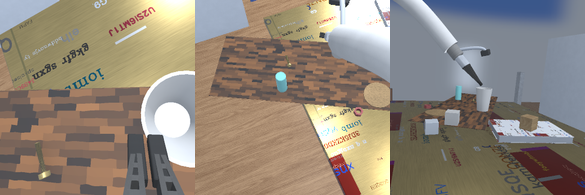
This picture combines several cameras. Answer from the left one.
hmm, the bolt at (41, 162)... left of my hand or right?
left
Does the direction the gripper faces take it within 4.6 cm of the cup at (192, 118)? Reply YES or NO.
NO
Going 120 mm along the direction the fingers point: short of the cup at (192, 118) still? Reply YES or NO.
NO
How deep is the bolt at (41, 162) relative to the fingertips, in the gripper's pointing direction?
0.056 m
